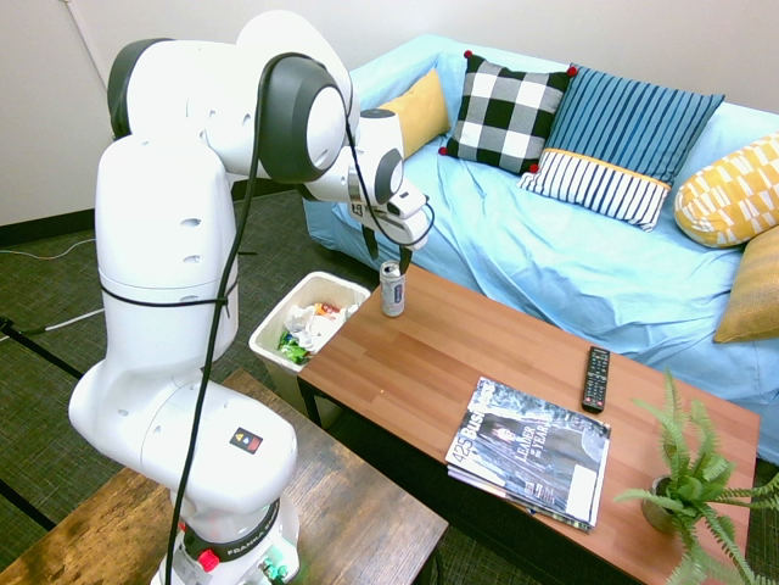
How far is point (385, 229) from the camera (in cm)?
97.5
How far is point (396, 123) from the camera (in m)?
0.824
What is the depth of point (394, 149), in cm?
81.8
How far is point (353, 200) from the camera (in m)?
0.811
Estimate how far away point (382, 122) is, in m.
0.805
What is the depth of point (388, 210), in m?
0.901
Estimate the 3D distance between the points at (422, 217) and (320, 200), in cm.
20.2
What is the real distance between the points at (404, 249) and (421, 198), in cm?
11.9
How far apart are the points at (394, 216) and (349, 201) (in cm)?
12.1
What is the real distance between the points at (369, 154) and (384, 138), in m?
0.045
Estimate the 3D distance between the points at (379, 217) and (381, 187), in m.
0.189
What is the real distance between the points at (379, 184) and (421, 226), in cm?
16.8
